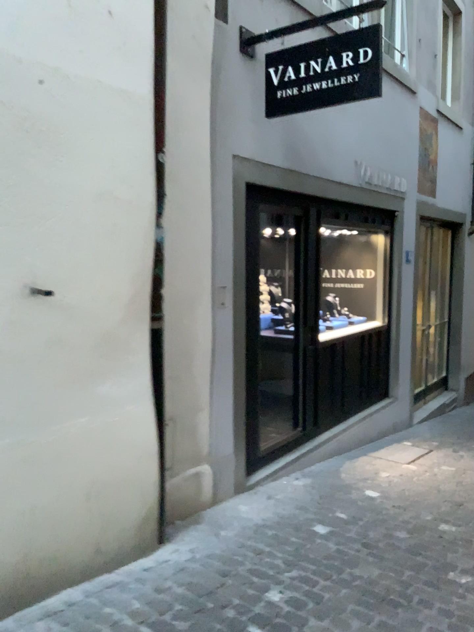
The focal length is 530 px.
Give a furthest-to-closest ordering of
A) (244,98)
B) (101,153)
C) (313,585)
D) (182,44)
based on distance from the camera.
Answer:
(244,98), (182,44), (313,585), (101,153)

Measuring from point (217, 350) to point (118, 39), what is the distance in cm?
186

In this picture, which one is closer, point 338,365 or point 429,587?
point 429,587

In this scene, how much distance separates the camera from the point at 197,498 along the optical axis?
3.25 m

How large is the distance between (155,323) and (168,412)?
2.11 ft

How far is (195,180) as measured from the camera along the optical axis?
3.05 m

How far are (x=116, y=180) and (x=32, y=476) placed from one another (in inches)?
49.1

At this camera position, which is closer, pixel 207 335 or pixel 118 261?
pixel 118 261

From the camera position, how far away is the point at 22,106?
188 cm

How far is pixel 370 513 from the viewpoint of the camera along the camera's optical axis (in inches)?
135

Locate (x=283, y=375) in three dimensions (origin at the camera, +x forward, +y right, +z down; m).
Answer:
(4.90, 0.44, 0.61)

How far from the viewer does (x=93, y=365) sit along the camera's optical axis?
7.40 feet

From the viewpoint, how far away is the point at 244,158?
138 inches

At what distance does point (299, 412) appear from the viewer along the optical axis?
4.48m

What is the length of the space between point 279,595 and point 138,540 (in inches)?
28.1

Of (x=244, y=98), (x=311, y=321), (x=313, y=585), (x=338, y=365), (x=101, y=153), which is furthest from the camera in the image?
(x=338, y=365)

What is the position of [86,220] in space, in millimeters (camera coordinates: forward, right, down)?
(2143, -607, -363)

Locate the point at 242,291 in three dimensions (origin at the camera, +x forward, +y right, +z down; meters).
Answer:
(3.58, 0.04, -0.12)

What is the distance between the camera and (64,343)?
2.12 m

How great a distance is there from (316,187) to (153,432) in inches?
99.3

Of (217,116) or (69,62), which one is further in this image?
(217,116)

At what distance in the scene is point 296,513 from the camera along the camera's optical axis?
10.9 ft

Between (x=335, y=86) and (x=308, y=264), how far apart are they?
65.8 inches
